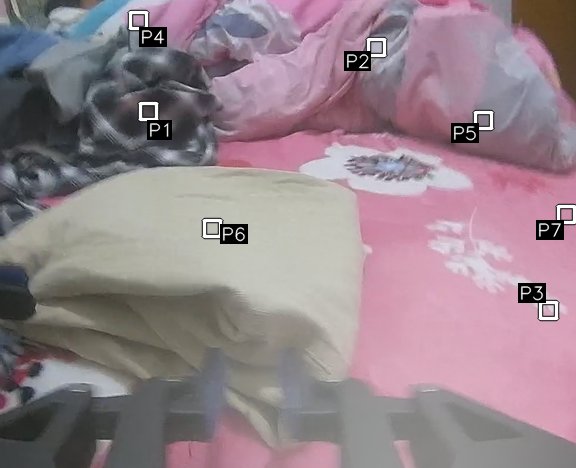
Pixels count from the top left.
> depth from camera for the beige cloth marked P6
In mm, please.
266
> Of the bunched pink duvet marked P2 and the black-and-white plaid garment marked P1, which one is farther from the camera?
bunched pink duvet
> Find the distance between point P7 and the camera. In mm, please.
473
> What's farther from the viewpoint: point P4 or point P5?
point P4
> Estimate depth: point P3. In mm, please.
259
